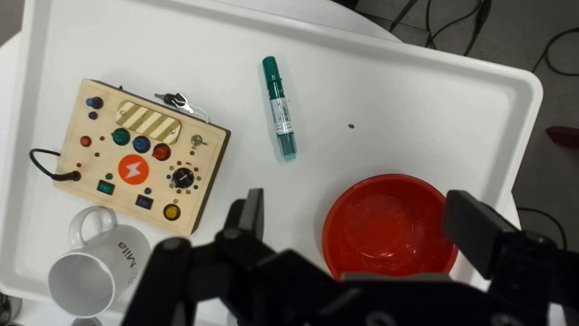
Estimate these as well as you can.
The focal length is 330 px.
Checking the surface at column 499, row 35 against the bowl at column 388, row 226, the farther from the camera turns out to be the surface at column 499, row 35.
Measured from the camera, the surface at column 453, row 89 is forty-three centimetres away.
In this image, the depth of the surface at column 553, row 232 is roughly one hundred twenty-two centimetres.
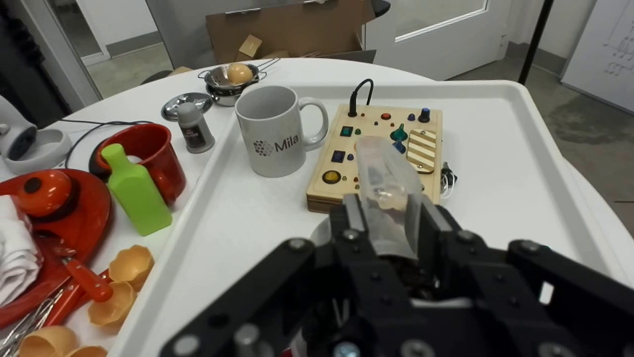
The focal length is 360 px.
Checking the surface at column 420, row 67 against the red mug at column 158, row 153, the farther from the camera turns out to be the surface at column 420, row 67.
Measured from the camera, the green bottle at column 139, row 190 is forty-one centimetres away.
In this image, the depth of the surface at column 546, row 118 is roughly two hundred twelve centimetres.
